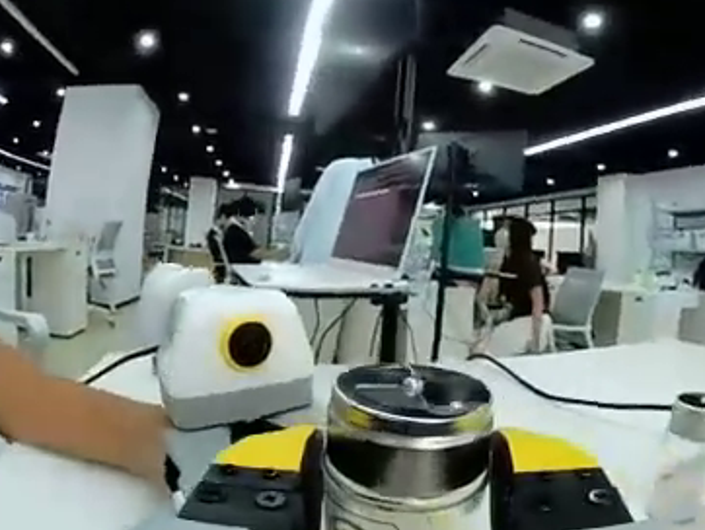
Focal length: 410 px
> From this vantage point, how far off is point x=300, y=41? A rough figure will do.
It's roughly 3.2m from the lens.
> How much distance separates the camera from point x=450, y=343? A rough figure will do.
Looks like 2.1m.
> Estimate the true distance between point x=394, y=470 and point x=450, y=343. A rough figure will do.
Roughly 2.1m.
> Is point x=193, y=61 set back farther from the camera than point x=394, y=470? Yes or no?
Yes
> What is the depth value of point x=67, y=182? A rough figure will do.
Somewhere near 3.6m.
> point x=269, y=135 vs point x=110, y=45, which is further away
It would be point x=269, y=135.
